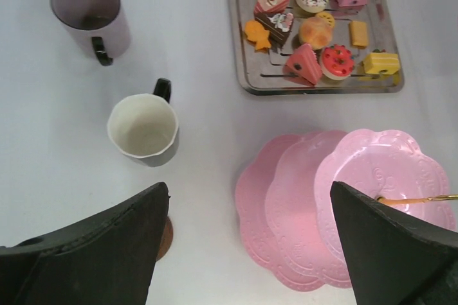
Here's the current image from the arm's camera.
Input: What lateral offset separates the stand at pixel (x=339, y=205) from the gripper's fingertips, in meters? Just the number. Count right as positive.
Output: +0.044
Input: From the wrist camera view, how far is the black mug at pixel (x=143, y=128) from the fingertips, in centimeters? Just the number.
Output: 32.5
